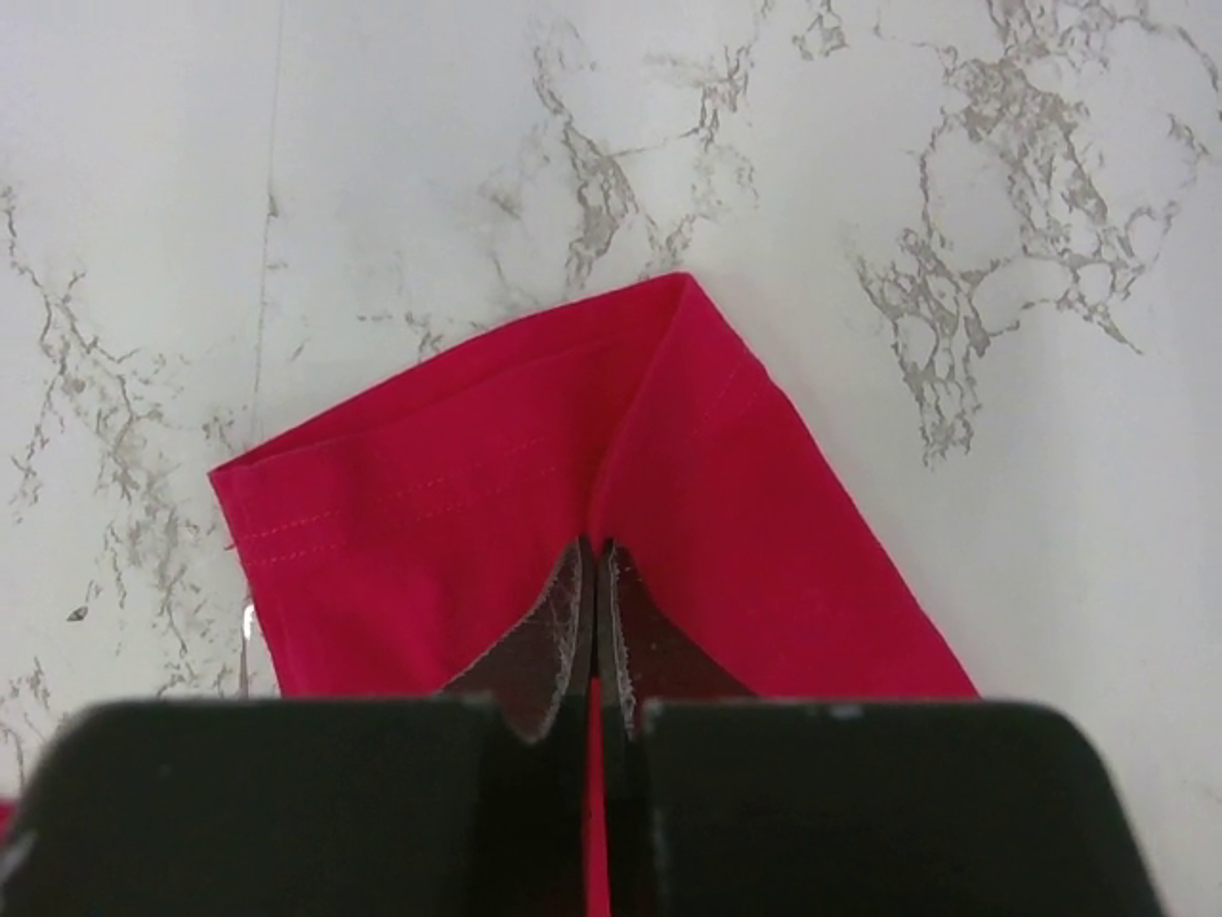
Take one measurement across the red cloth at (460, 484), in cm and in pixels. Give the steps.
True size ≈ 13.1 cm
Opposite edges: (214, 483), (841, 487)
Size in pixels = √((841 − 214)² + (487 − 483)²) = 627 px
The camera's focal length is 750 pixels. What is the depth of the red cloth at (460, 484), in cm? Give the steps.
Depth = focal length × true size / size in pixels = 750 × 13.1 / 627 = 15.7 cm
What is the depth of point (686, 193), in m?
0.166
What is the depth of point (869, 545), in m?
0.156
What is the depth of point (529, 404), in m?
0.154
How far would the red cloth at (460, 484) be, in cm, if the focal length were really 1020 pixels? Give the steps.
Depth = focal length × true size / size in pixels = 1020 × 13.1 / 627 = 21.3 cm
